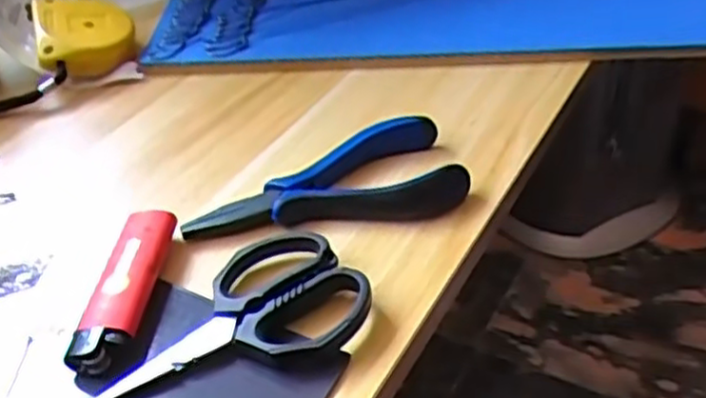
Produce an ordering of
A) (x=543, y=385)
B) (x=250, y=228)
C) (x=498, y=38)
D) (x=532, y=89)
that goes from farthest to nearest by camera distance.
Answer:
(x=543, y=385) → (x=498, y=38) → (x=532, y=89) → (x=250, y=228)

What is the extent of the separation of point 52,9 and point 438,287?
29.6 cm

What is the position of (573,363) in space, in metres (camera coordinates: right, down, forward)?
(0.384, 0.286, 1.284)

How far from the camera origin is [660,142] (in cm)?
125.4

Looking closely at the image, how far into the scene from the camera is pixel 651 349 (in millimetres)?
1301

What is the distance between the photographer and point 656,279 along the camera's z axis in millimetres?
1433

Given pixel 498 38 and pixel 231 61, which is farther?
pixel 498 38

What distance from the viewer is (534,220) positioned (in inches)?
57.90

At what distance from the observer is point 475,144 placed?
35.8cm

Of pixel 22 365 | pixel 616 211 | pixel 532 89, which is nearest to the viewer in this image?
pixel 22 365

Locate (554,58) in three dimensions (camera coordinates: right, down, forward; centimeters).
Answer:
(11.1, -7.7, 40.6)

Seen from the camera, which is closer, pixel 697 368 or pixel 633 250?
pixel 697 368

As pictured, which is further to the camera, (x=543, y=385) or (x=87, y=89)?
(x=543, y=385)

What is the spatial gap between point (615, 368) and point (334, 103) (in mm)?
1046

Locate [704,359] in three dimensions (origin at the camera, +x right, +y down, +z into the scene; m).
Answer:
(0.607, 0.277, 1.272)

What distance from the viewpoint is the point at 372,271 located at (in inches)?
11.52

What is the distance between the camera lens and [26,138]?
0.385m

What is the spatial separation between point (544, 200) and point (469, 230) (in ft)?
3.641

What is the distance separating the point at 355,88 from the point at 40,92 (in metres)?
0.173

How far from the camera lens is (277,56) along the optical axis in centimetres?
42.1

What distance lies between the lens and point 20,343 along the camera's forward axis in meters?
0.274

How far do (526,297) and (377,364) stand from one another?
46.81 inches

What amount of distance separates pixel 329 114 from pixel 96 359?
0.594 ft
